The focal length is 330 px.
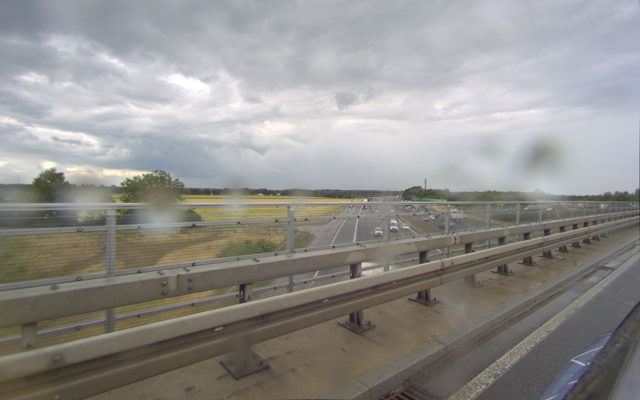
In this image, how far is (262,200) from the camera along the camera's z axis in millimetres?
3871

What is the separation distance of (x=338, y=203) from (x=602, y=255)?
7.65 meters

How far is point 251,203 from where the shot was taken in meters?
3.84

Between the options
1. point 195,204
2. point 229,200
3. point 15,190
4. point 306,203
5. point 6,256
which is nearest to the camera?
point 195,204

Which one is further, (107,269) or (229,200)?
(107,269)

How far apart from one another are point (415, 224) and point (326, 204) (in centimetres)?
216

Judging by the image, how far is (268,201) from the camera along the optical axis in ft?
13.1

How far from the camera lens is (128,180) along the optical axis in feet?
257

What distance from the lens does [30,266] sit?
4211 centimetres

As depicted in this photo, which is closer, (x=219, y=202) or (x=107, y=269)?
(x=219, y=202)

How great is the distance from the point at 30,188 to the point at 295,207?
89892mm

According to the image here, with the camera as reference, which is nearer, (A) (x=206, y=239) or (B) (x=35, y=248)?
(B) (x=35, y=248)

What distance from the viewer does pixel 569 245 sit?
28.4 ft

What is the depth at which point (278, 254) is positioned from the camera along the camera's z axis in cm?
4814

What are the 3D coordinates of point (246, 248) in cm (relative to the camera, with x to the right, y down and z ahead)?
(-918, 665, 4382)

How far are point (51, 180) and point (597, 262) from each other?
92392 mm

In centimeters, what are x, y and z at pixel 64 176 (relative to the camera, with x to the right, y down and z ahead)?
(-5674, -422, 7467)

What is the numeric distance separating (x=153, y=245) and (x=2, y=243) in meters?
21.7

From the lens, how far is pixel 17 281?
35351mm

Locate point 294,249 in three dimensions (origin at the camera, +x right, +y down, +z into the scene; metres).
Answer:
(-3.25, 7.95, 51.48)

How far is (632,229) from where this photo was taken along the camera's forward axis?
14373 mm

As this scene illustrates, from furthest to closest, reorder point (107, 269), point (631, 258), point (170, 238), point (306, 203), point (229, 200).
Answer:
point (170, 238)
point (107, 269)
point (631, 258)
point (306, 203)
point (229, 200)

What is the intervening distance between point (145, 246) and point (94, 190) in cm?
3156
